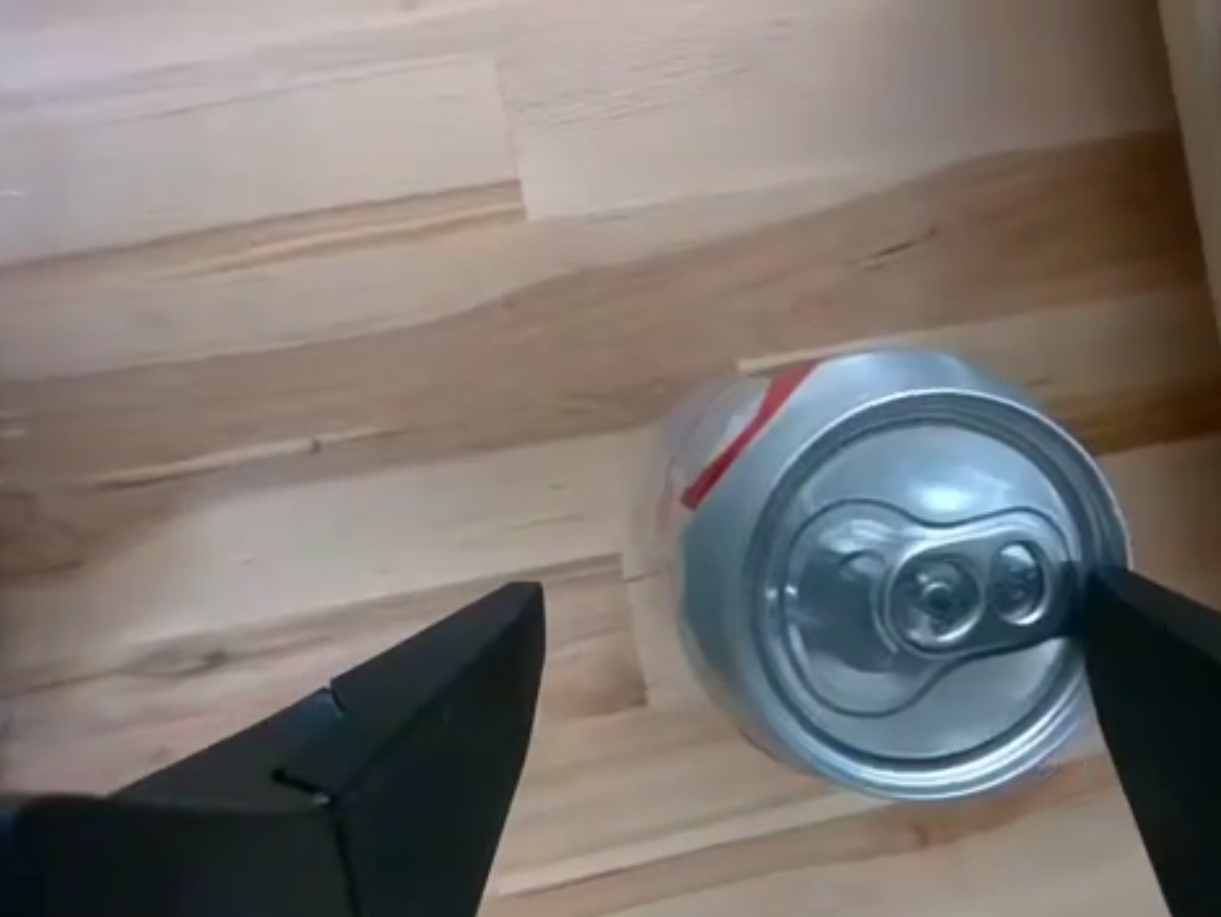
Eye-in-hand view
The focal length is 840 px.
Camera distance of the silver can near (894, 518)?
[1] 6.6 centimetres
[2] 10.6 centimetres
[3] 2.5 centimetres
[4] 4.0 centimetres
[2] 10.6 centimetres

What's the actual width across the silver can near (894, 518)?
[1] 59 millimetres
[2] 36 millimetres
[1] 59 millimetres

